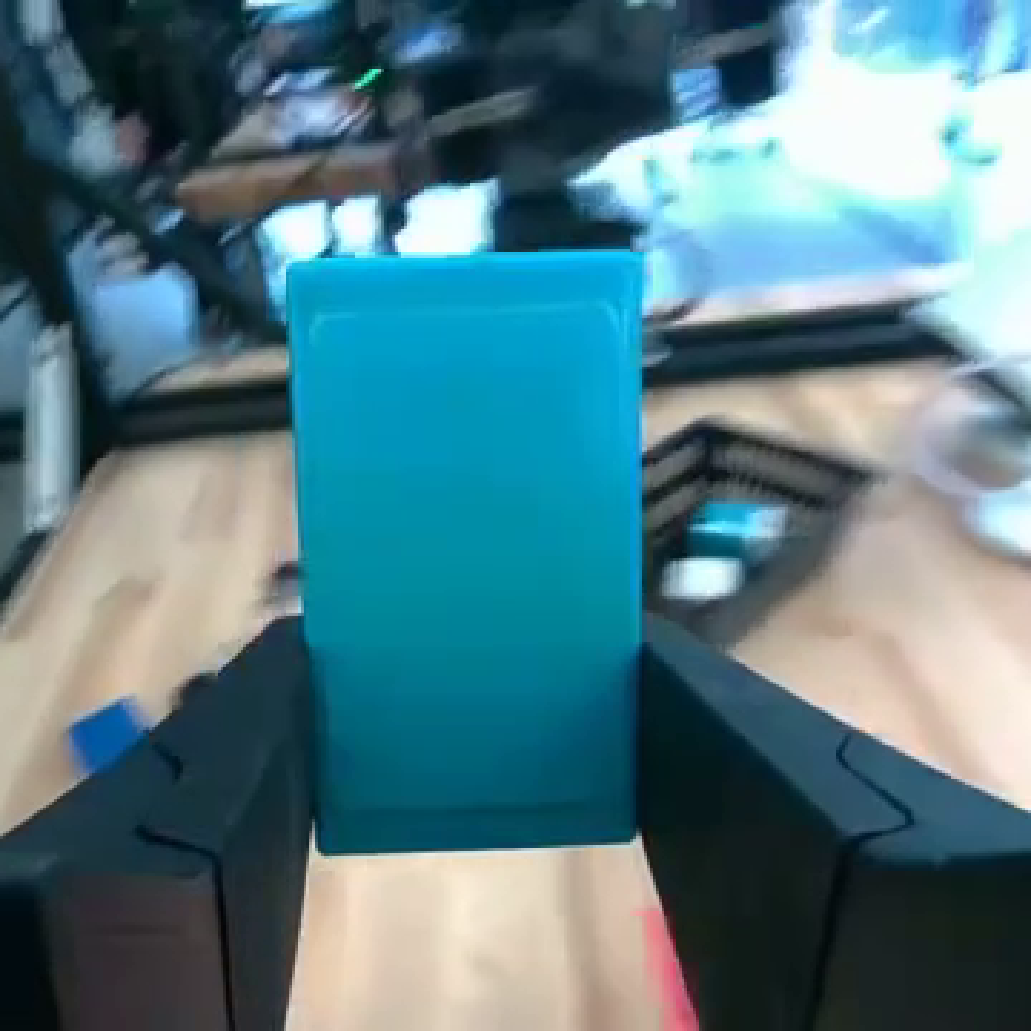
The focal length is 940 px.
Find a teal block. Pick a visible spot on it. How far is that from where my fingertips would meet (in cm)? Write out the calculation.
Where the fingertips would meet: at (486, 667), depth ≈ 10.9 cm
Teal block: at (471, 545), depth ≈ 9.7 cm
Ahead = object depth − fingertip depth = 9.7 − 10.9 = -1.2 cm
Right of the fingertips ≈ -0.3 cm
Down from the fingertips ≈ -1.5 cm
Total distance = √(ahead² + right² + down²) = √((-1.2)² + (-0.3)² + (-1.5)²) = 1.9 cm
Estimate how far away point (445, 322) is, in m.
0.093
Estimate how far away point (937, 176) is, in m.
3.604
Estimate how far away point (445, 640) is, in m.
0.098
